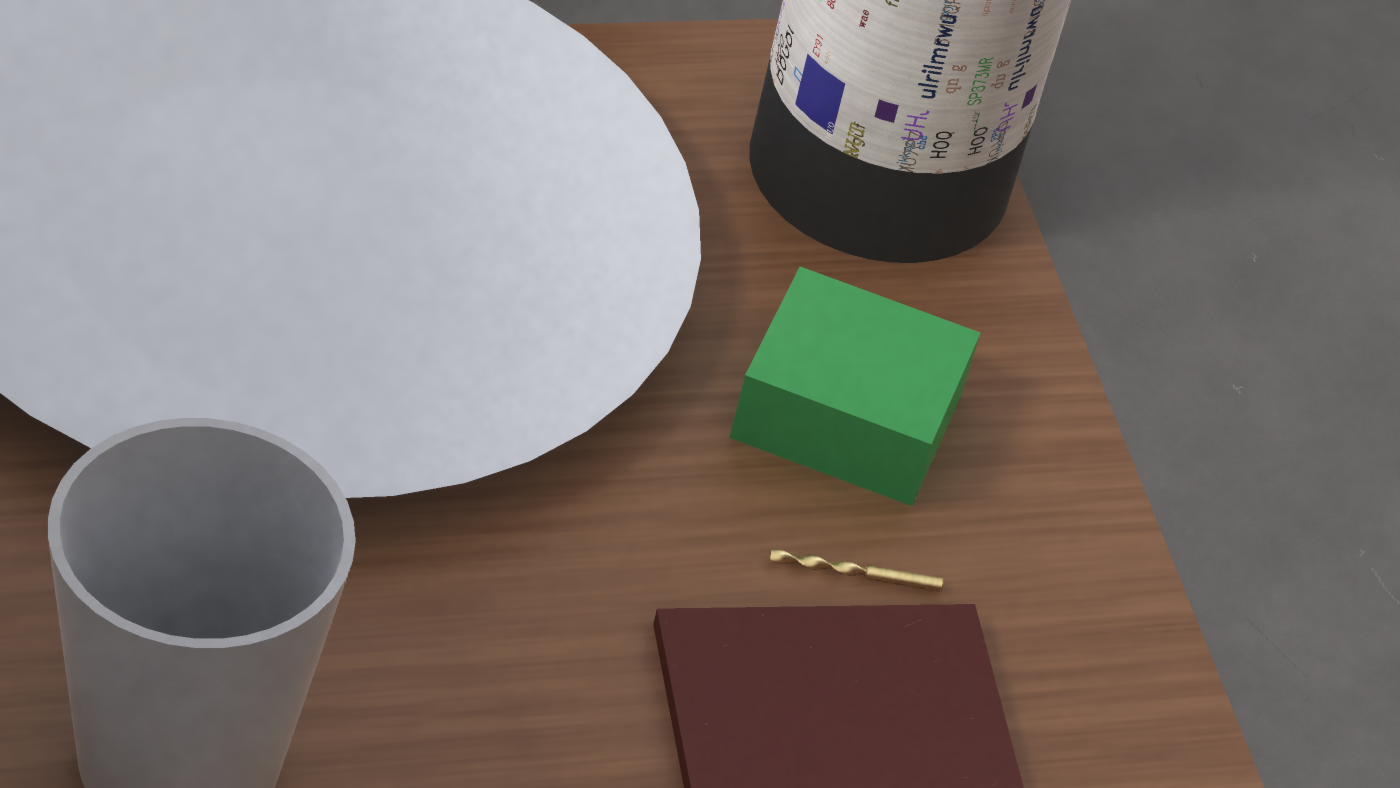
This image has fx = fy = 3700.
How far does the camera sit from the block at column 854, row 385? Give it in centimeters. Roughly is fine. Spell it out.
One hundred eleven centimetres
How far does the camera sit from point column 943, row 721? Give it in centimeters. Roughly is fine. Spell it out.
One hundred six centimetres
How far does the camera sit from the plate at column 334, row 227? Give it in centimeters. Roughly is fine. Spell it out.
One hundred sixteen centimetres
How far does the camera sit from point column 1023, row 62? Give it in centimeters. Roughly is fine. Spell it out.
One hundred fifteen centimetres
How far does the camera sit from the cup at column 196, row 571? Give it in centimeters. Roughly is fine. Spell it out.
One hundred centimetres
